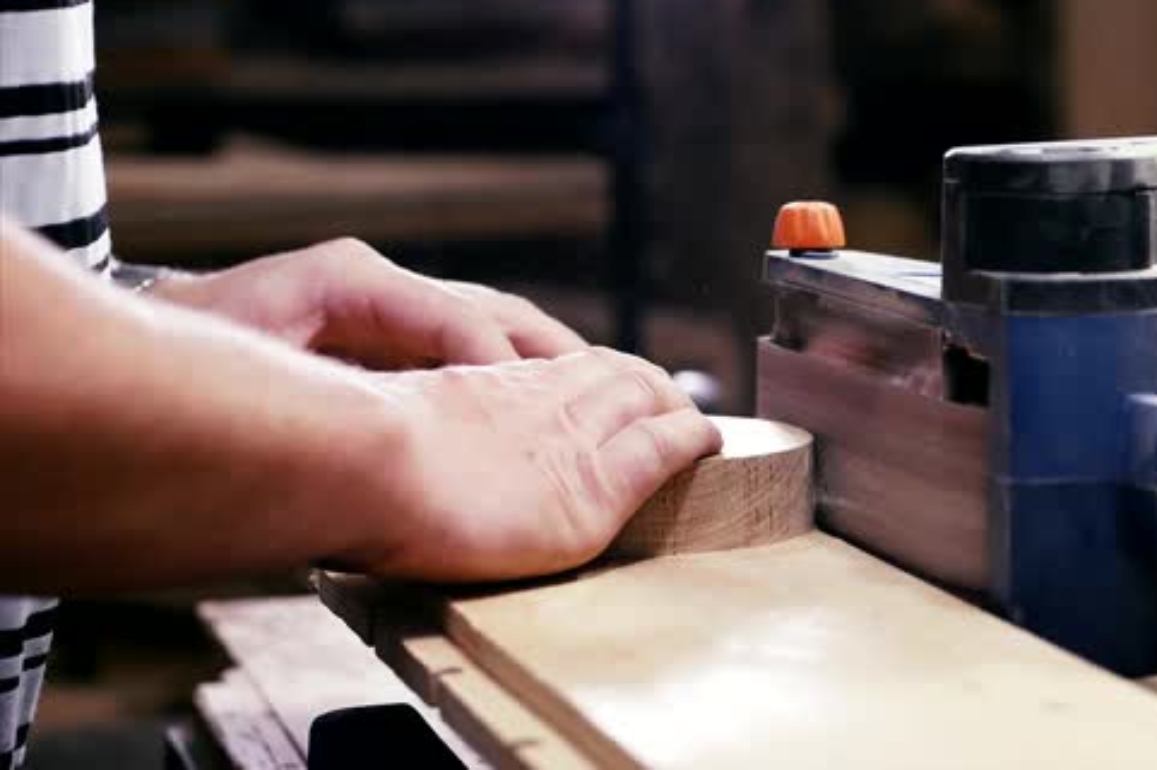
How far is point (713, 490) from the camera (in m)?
1.58
